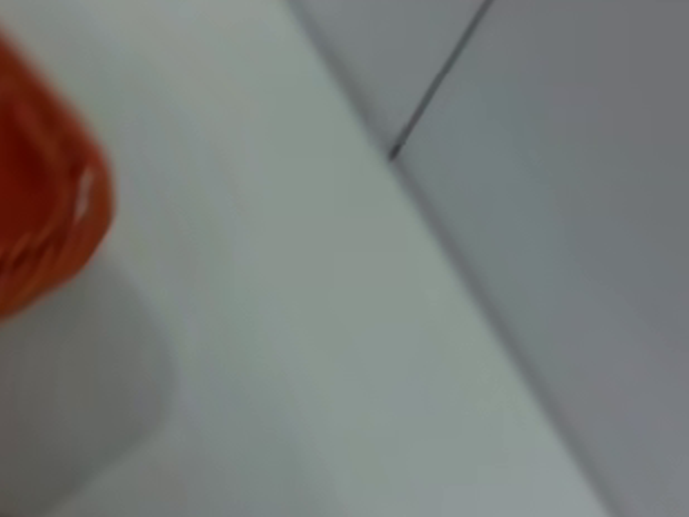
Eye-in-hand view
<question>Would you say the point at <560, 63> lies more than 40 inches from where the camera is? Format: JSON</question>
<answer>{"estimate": false}</answer>
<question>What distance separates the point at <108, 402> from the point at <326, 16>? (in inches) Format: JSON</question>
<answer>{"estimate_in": 7.3}</answer>
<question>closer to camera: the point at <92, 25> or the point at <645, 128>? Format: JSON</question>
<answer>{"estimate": "point at <645, 128>"}</answer>
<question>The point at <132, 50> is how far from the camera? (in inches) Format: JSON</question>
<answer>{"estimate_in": 18.5}</answer>
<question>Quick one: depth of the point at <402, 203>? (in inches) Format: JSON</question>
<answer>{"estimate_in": 18.8}</answer>
